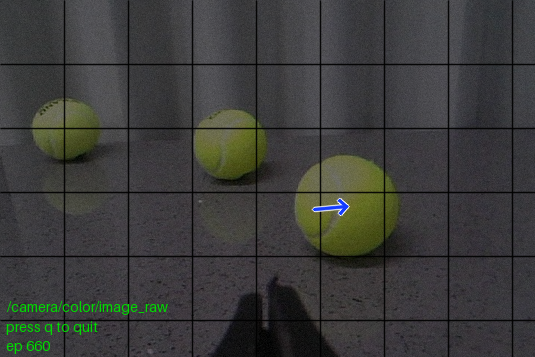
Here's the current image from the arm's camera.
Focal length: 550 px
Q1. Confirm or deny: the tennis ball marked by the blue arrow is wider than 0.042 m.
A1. yep

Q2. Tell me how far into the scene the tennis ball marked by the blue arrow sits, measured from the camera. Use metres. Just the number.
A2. 0.328

